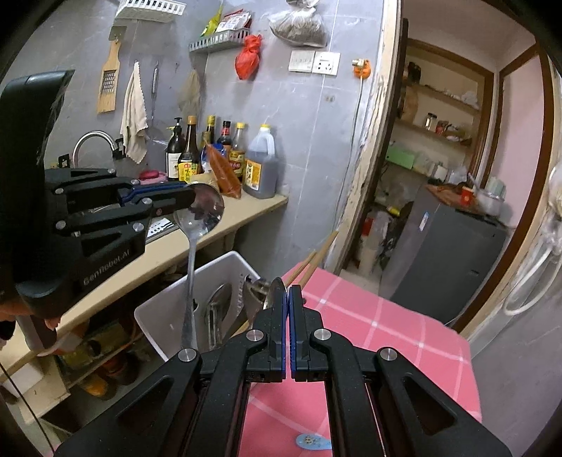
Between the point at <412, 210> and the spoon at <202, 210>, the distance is 144.9 centimetres.
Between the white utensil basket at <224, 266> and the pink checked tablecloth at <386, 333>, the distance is 29.4 centimetres.
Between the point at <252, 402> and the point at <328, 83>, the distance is 79.1 centimetres.
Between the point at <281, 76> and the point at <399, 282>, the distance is 114.3 centimetres.
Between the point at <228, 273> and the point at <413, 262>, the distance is 105.7 centimetres.
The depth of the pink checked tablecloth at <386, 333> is 31.4 centimetres.
